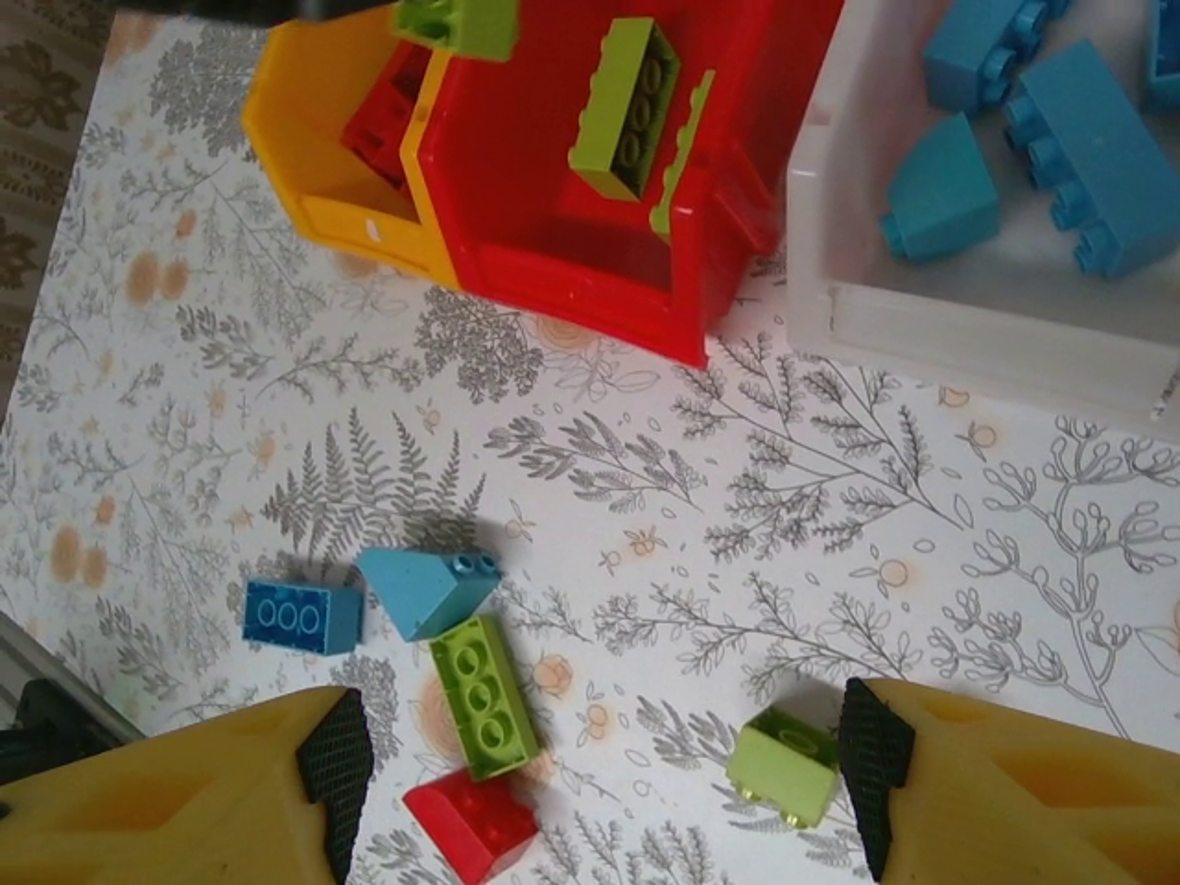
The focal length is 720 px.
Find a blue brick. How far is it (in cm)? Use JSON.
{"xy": [288, 616], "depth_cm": 36.3}
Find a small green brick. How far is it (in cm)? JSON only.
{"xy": [633, 83], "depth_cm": 28.2}
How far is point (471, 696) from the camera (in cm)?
31.2
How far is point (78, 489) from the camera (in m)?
0.509
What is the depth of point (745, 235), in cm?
24.3
